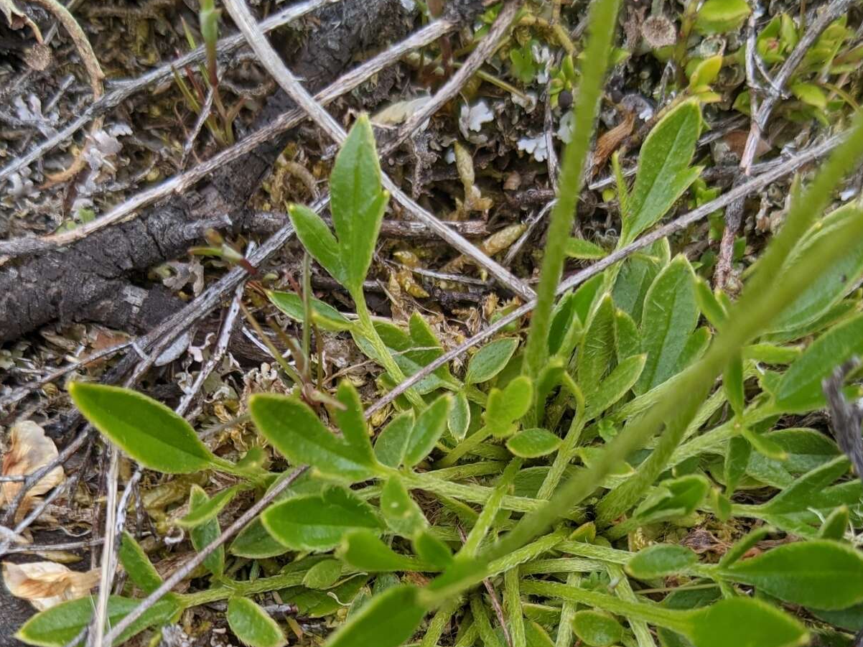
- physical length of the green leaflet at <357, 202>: 1.8 centimetres
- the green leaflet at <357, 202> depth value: 11.6 centimetres
